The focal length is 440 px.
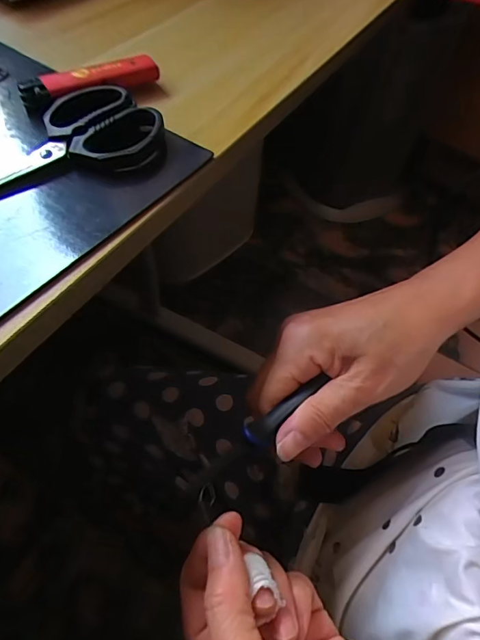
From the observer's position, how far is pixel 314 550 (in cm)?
35.9

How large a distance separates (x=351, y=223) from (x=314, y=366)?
51.17 inches

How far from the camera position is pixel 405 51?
0.944 metres

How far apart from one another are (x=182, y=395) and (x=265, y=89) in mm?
303

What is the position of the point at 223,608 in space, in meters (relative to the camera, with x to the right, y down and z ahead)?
(-0.007, 0.124, 0.188)

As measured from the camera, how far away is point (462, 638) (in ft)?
0.716

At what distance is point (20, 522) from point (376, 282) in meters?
1.102

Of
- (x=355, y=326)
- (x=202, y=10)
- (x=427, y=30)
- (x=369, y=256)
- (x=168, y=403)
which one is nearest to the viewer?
(x=355, y=326)

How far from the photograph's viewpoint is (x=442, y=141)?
1.265 meters

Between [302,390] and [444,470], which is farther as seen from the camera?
[444,470]

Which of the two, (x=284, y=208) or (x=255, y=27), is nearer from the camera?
(x=255, y=27)

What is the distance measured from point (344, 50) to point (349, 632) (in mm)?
402

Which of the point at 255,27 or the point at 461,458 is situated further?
the point at 255,27

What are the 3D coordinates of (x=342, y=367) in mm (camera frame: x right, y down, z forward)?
(55, 26, 238)

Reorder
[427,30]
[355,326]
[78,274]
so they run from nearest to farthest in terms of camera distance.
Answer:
[78,274], [355,326], [427,30]

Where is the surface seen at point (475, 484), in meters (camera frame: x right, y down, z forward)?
(0.139, 0.097, 0.258)

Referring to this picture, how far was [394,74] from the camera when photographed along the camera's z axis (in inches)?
39.08

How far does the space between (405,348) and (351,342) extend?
0.028m

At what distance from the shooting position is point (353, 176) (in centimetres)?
135.8

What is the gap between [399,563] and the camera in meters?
0.262

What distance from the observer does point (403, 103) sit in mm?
1105

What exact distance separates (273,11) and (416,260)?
1.149 m

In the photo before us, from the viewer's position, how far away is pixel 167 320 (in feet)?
3.655
